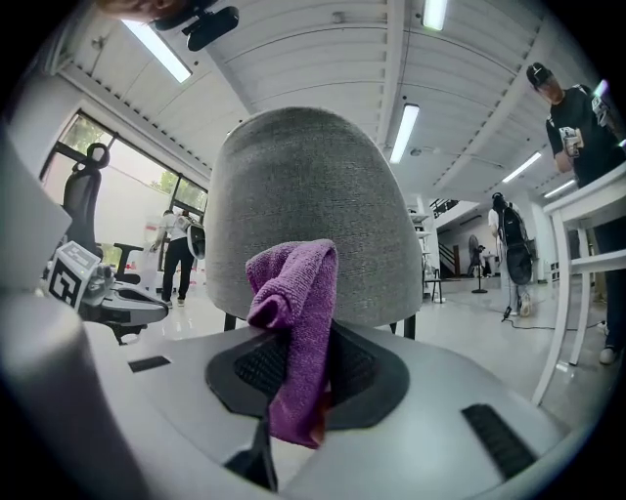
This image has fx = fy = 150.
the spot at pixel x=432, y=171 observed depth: 9.3 ft
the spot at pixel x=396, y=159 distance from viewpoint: 7.5 ft
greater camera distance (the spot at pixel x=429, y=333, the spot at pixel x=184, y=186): the spot at pixel x=184, y=186
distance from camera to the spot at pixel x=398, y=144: 6.3 ft
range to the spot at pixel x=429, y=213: 11.0 ft
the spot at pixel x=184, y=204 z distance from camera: 9.5 ft
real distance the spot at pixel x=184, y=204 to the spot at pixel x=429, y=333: 16.6 ft
